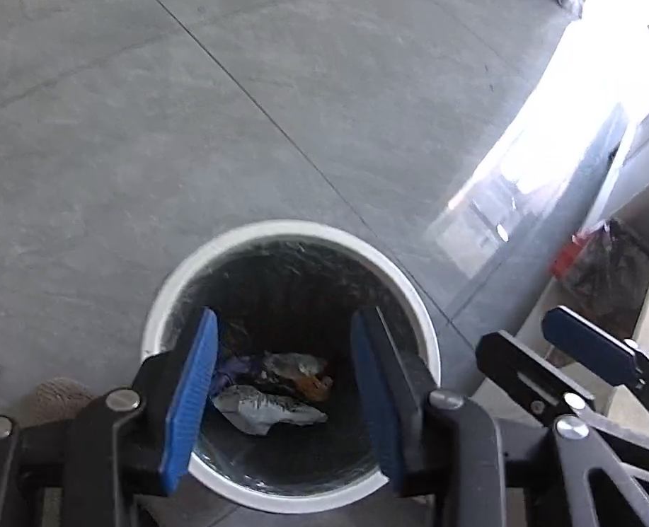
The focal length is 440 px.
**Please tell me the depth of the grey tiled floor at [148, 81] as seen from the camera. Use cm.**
73.3 centimetres

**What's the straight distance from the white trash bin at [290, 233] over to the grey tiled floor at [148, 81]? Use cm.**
56.2 centimetres

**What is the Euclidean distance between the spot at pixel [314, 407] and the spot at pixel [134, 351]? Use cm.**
25.5 centimetres

